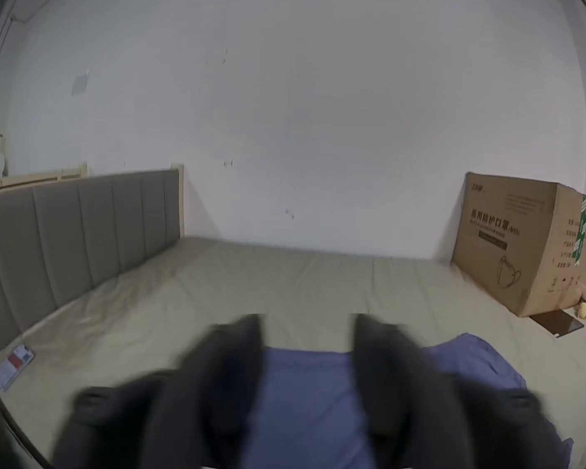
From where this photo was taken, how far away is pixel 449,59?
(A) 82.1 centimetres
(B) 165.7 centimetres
(A)
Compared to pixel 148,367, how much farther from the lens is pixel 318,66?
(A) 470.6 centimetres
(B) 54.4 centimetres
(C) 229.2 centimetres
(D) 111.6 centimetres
(B)
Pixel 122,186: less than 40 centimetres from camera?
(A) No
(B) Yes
(A)
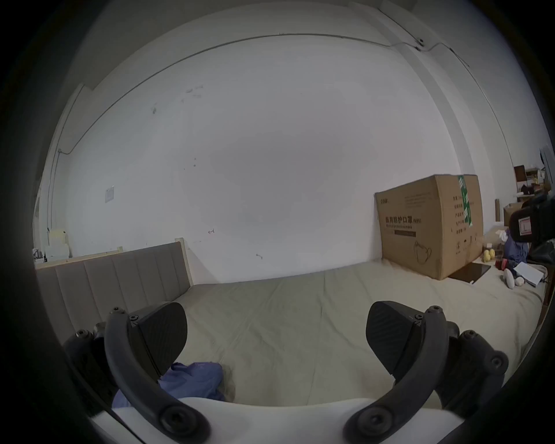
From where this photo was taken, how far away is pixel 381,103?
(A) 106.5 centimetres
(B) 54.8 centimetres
(A)
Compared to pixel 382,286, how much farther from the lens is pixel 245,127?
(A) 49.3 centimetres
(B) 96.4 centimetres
(A)
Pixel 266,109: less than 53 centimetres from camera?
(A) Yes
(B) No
(B)
